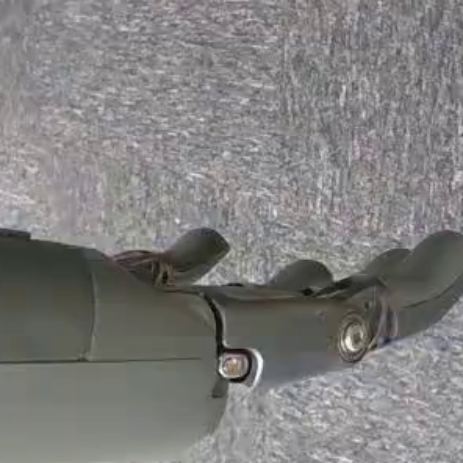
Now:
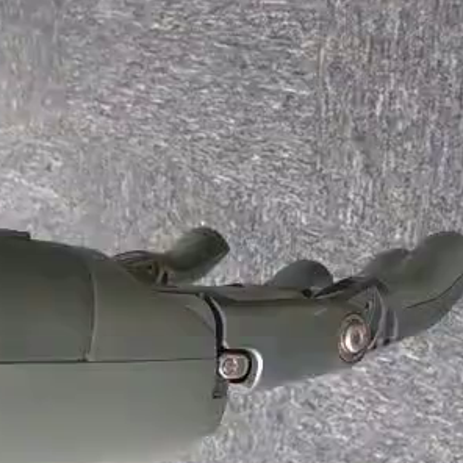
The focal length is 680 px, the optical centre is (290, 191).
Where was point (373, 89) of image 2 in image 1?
[336, 81]
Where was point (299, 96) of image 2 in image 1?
[265, 90]
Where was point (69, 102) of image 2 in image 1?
[41, 108]
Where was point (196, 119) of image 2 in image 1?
[166, 119]
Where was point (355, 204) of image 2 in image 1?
[324, 194]
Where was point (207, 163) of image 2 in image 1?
[179, 161]
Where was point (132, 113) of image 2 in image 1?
[103, 116]
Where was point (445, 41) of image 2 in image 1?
[402, 30]
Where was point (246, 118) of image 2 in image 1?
[215, 115]
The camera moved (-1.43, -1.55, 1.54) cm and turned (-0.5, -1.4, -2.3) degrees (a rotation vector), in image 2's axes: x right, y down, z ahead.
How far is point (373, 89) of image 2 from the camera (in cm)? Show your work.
Match in image 1: (336, 81)
Lens distortion: small
Without the rotation = (336, 81) rotated by (0.5, 1.4, 2.3) degrees = (357, 77)
Parallax in x = 357 - 373 = -16 px
Pixels from centre = 357 - 290 = 67 px
Depth = (focal length × move right - pixels from centre × move ahead) / parallax = (680 × (-1.43) - 67 × 1.54) / (-16) = (-972.4 - 103.18) / (-16) = -1075.58 / (-16) = 67.2 cm
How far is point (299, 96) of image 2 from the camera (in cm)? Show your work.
Match in image 1: (265, 90)
Lens distortion: small
Without the rotation = (265, 90) rotated by (0.5, 1.4, 2.3) degrees = (286, 83)
Parallax in x = 286 - 299 = -13 px
Pixels from centre = 286 - 290 = -4 px
Depth = (focal length × move right - pixels from centre × move ahead) / parallax = (680 × (-1.43) - (-4) × 1.54) / (-13) = (-972.4 - (-6.16)) / (-13) = -966.24 / (-13) = 74.3 cm
